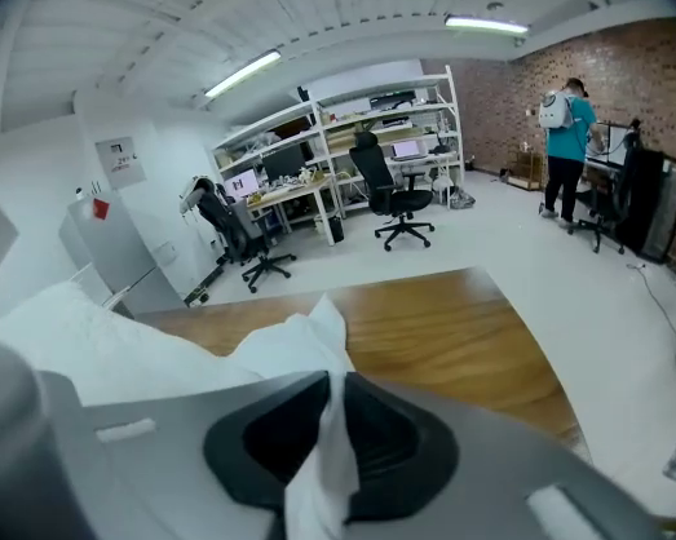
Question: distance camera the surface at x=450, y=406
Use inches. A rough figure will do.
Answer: 3 inches

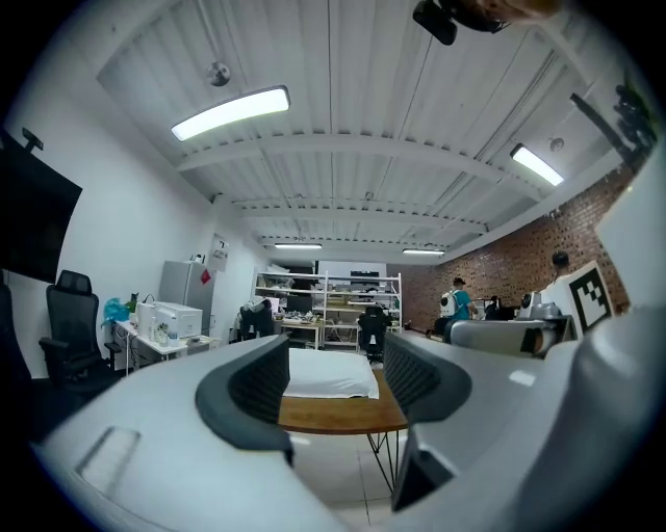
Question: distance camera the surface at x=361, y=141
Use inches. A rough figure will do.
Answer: 69 inches

